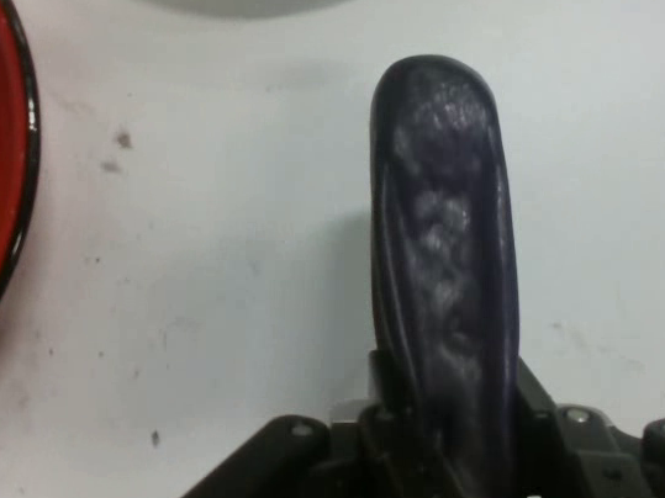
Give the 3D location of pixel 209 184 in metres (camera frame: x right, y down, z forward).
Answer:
(-0.047, -0.025, 0.284)

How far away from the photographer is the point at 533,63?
0.291 metres

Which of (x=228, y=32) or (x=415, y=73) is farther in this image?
(x=228, y=32)

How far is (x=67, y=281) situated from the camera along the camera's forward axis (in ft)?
0.914

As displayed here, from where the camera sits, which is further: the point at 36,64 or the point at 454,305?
the point at 36,64

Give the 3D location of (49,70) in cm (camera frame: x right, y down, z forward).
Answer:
(-11.1, -7.0, 29.5)

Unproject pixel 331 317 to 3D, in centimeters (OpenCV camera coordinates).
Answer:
(0.0, 2.5, 27.3)

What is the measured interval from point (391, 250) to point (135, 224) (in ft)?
0.479

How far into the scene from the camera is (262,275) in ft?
0.909

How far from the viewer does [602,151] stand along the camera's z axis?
0.283 meters

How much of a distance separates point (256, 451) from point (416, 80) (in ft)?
0.312

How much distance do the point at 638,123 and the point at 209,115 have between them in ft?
0.534

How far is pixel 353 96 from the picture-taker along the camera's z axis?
0.290 metres

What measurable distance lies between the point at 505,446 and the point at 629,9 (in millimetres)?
211

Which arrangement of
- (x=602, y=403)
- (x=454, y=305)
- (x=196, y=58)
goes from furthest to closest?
(x=196, y=58)
(x=602, y=403)
(x=454, y=305)

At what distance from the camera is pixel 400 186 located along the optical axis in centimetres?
16.9

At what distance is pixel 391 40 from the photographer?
0.295 meters

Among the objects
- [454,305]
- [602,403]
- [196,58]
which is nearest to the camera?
[454,305]

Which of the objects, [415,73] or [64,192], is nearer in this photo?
[415,73]

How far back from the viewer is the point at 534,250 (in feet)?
0.906

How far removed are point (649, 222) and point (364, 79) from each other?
0.390 feet

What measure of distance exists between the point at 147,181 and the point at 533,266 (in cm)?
14.8

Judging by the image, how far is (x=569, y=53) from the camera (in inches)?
11.47
